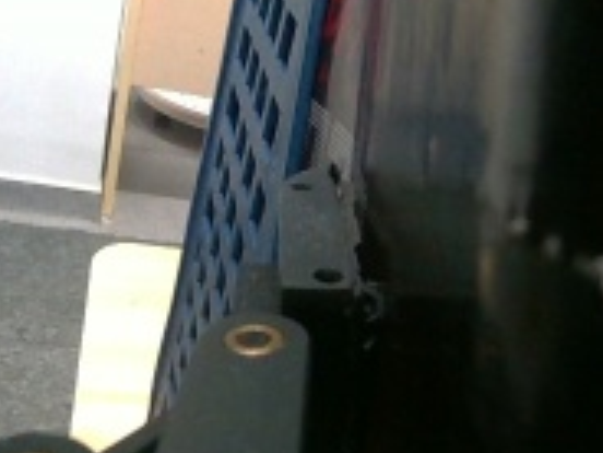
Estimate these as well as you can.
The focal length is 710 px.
**Question:** The spot at (40, 408) vs the spot at (109, 70), which is nearer the lens?
**Answer:** the spot at (40, 408)

**Question:** Find a perforated blue divider. Give the pixel, then the depth in metres.
**Answer:** (267, 106), 0.17 m

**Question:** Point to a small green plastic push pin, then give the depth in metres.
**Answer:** not in view

